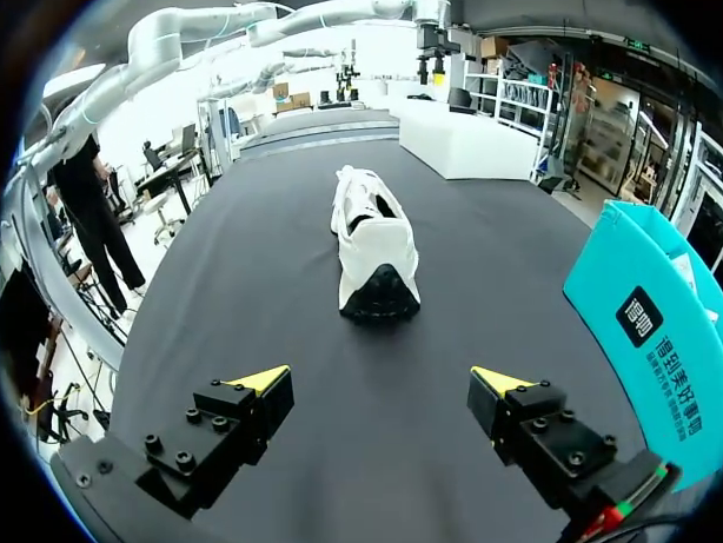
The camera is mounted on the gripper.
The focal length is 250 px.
The shoe at [371, 244] lies at roughly 22.2 centimeters from the camera.
The estimated depth of the spot at [456, 447] from the camera is 16.2 centimeters.
Subtracting the depth of the spot at [377, 436] from that of the spot at [337, 297] gives 12.1 centimeters.
